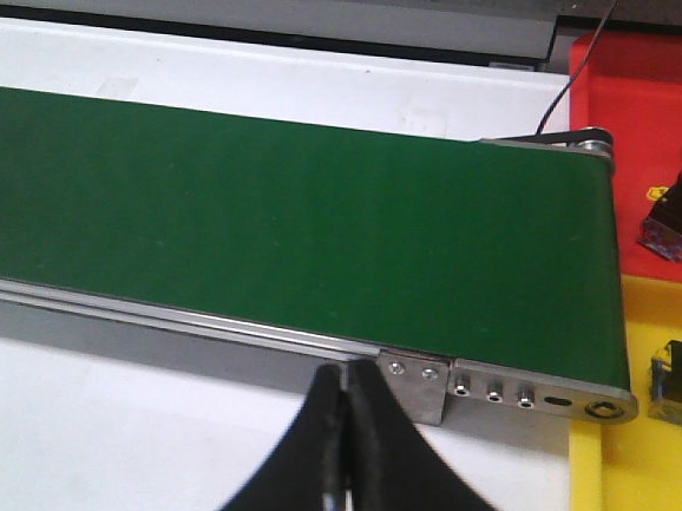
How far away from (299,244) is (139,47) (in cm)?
36.0

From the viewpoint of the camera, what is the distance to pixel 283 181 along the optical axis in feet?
1.112

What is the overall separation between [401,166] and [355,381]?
0.831 feet

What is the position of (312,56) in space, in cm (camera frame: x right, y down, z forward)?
(-2.7, -18.5, 54.0)

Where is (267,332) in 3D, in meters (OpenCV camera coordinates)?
(-0.036, 0.037, 0.282)

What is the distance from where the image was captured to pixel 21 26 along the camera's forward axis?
23.41 inches

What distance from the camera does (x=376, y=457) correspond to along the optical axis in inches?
3.13

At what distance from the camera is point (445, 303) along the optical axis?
28.3cm

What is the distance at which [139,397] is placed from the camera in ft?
1.106

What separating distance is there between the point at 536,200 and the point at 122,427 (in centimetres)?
26.2

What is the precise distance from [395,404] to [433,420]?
230mm

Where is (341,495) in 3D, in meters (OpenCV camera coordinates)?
(0.000, 0.031, 0.076)

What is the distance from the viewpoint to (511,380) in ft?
0.846

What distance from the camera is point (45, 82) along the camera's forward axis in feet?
1.754

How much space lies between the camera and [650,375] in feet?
1.070

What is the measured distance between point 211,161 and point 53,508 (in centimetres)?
20.5

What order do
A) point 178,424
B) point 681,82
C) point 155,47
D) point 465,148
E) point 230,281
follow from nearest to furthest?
point 230,281 < point 178,424 < point 465,148 < point 681,82 < point 155,47

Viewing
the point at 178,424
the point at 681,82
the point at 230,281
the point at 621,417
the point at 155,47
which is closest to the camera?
the point at 621,417

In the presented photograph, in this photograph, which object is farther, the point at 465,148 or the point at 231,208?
the point at 465,148

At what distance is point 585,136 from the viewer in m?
0.353

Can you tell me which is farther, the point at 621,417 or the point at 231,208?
the point at 231,208

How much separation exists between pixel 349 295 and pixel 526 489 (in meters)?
0.132

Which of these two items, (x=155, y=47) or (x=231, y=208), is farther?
(x=155, y=47)
